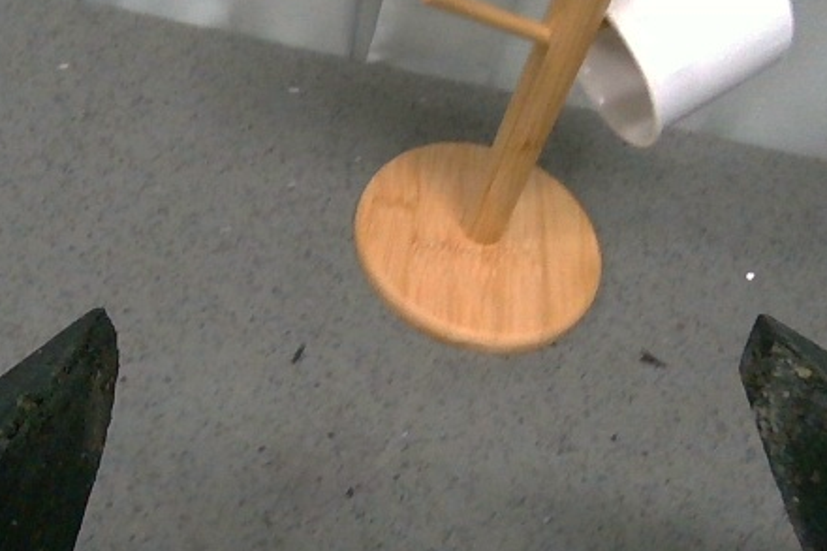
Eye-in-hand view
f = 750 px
| end effector tip to the cup located at <700, 15> distance | 23.5 centimeters |
